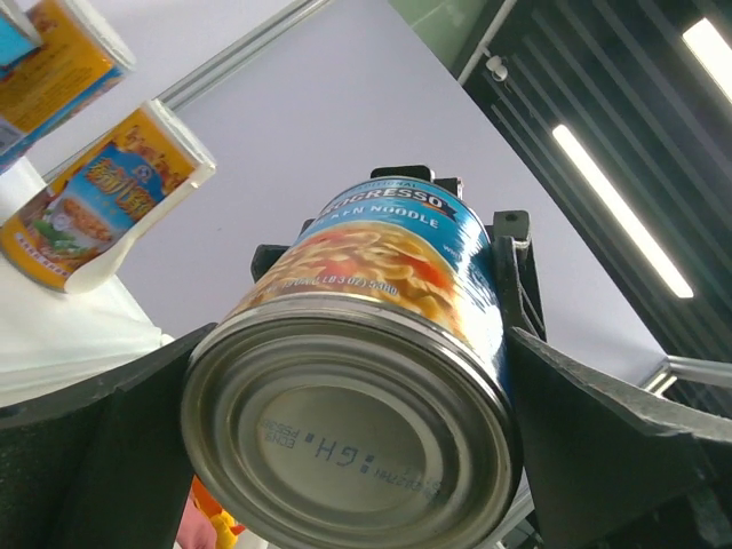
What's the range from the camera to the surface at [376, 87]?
around 34.9 inches
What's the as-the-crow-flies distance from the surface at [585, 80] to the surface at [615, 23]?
around 11.6 inches
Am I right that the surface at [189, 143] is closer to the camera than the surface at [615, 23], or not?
yep
